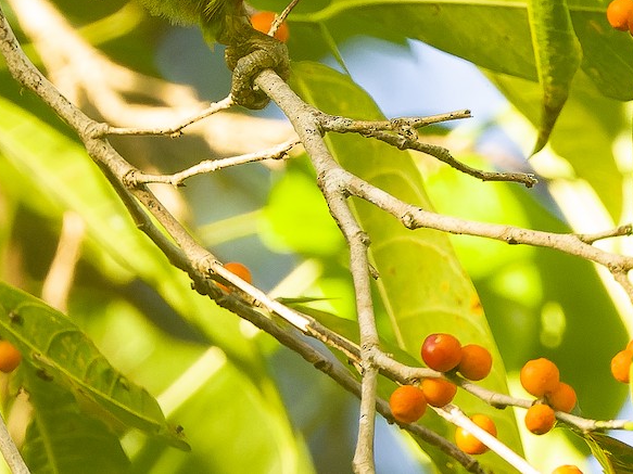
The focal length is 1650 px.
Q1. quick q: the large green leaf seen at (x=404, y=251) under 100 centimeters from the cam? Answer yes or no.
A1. yes

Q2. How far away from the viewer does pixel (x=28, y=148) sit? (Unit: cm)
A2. ~46.1 centimeters

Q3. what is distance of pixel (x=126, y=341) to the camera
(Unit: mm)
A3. ~487 millimeters

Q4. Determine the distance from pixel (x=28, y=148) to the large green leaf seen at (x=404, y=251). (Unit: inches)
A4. ~4.4 inches

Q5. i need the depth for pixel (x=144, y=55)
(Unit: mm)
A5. ~551 millimeters

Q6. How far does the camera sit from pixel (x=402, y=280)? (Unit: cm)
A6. ~41.8 centimeters

